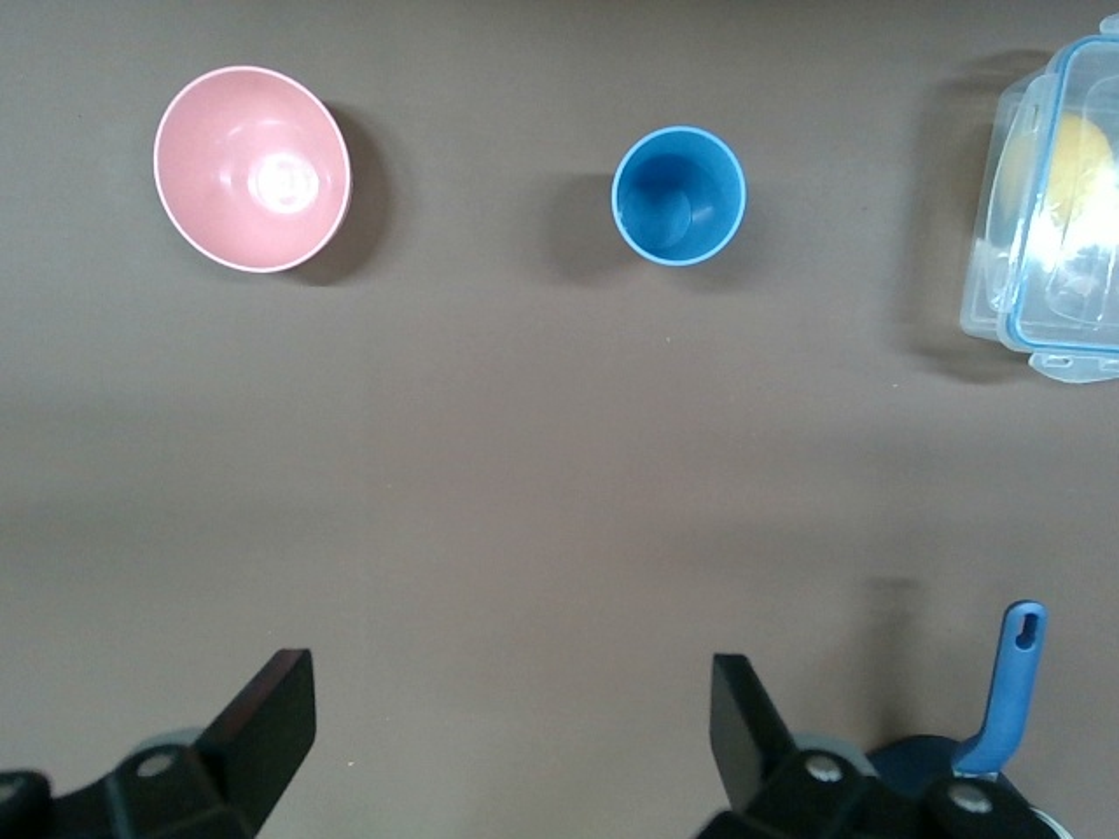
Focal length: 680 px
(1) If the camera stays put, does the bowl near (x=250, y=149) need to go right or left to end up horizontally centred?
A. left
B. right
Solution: B
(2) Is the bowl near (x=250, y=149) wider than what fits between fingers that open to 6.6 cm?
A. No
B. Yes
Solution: B
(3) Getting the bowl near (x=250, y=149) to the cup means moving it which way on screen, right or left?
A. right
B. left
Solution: A
